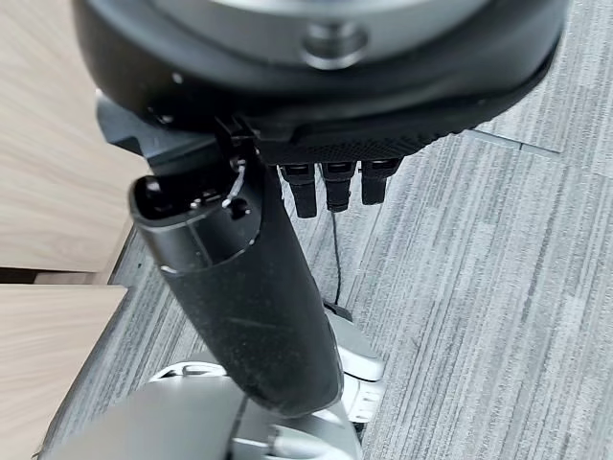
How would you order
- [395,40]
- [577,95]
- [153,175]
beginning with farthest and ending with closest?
[577,95] > [153,175] > [395,40]

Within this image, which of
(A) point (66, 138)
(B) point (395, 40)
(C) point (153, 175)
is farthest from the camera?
(A) point (66, 138)

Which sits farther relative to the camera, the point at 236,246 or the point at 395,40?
the point at 236,246

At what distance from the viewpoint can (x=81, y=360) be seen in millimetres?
551

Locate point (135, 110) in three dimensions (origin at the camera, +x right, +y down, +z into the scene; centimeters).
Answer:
(-3.3, -2.5, 5.6)

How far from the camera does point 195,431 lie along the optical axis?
0.151 metres

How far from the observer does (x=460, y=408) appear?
477 mm

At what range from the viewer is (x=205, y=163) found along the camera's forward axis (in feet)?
0.208

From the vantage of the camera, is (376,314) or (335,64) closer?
(335,64)

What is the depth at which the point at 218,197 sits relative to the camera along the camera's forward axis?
66 mm

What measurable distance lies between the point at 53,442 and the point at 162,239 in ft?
2.466

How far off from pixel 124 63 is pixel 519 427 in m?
0.648

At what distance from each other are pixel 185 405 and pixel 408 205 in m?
0.468

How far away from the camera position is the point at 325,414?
183 millimetres

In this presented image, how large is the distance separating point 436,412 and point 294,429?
42.6 cm

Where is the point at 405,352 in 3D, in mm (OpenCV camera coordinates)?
(170, 193, 496)

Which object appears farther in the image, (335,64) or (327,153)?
(327,153)

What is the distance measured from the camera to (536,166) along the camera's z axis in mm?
513

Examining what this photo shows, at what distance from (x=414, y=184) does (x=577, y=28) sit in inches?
17.14

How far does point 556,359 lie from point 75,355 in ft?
2.723

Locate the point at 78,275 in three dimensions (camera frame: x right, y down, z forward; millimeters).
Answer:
(-402, 64, 513)

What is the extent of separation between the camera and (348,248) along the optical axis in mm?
530

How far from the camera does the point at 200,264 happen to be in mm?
70
